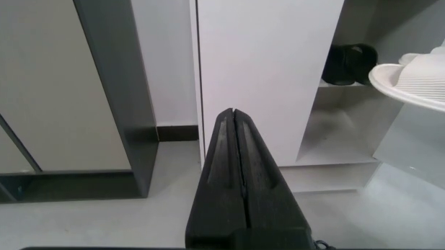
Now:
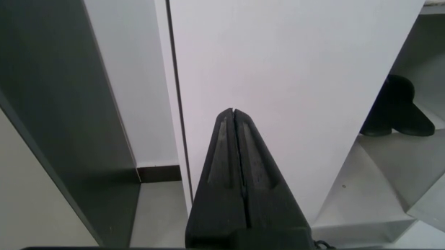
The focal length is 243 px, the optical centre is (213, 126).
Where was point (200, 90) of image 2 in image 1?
[215, 33]
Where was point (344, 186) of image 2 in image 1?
[325, 138]
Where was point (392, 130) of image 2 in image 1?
[356, 82]
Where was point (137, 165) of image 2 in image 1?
[156, 124]
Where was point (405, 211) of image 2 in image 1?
[371, 155]
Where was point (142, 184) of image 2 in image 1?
[160, 143]
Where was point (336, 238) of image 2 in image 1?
[317, 179]
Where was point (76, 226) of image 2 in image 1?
[119, 149]
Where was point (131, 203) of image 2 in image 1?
[152, 153]
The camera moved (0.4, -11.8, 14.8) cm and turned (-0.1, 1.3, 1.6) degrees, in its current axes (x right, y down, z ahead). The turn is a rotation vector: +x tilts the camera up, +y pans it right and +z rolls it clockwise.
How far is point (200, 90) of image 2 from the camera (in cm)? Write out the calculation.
Match in image 1: (215, 33)
Lens distortion: small
With the camera's turn undone = (215, 33) rotated by (0.1, -1.3, -1.6) degrees = (207, 33)
Shift in y = 33 − 90 = -57 px
Pixels from centre = 33 − 126 = -93 px
Depth = (focal length × move down − pixels from centre × move ahead) ÷ shift = (243 × (-11.8) − (-93) × 14.8) ÷ (-57) = (-2867.4 − (-1376.4)) ÷ (-57) = -1491 ÷ (-57) = 26.2 cm
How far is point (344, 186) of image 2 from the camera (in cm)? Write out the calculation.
Match in image 1: (325, 138)
Lens distortion: small
With the camera's turn undone = (325, 138) rotated by (0.1, -1.3, -1.6) degrees = (319, 134)
Shift in y = 134 − 186 = -52 px
Pixels from centre = 134 − 126 = 8 px
Depth = (focal length × move down − pixels from centre × move ahead) ÷ shift = (243 × (-11.8) − 8 × 14.8) ÷ (-52) = (-2867.4 − 118.4) ÷ (-52) = -2985.8 ÷ (-52) = 57.4 cm
